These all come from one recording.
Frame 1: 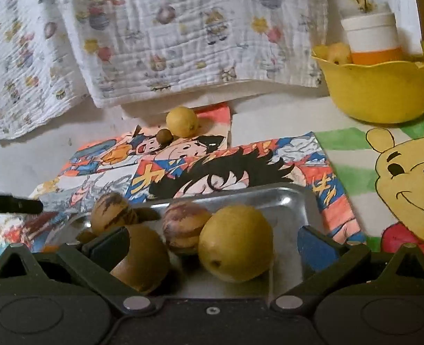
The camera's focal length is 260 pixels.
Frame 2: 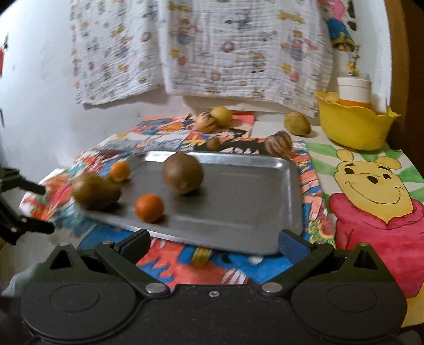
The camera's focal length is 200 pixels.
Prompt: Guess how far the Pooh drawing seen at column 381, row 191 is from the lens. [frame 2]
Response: About 22.5 cm.

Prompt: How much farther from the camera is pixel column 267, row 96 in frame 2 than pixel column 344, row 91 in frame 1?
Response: 17.1 cm.

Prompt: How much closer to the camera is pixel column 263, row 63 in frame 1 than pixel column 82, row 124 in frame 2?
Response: 36.5 cm.

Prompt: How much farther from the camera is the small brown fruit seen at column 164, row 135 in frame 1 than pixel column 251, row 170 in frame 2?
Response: 16.1 cm.

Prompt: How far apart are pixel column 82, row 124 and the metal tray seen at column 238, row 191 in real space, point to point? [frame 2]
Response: About 89.3 cm.

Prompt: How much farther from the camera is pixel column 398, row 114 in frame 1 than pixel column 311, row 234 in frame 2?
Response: 10.9 cm.

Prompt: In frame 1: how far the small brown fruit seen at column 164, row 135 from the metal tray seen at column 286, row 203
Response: About 29.1 cm.

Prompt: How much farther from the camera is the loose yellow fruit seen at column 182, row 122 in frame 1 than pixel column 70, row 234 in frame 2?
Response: 23.8 cm.

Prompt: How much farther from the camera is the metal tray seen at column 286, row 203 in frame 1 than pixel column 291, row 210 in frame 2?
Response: 4.8 cm.

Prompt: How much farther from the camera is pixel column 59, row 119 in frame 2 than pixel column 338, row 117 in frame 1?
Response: 44.7 cm.

